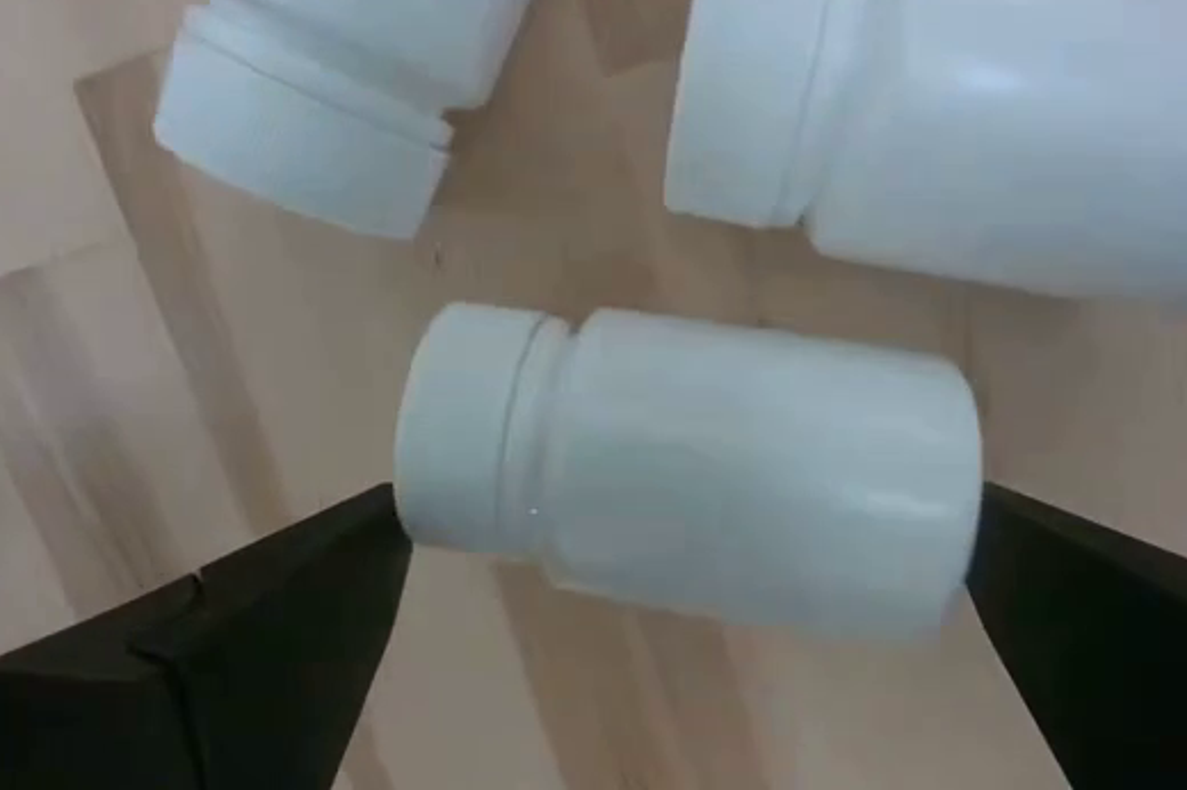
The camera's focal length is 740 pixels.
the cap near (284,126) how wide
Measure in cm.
1.7 cm
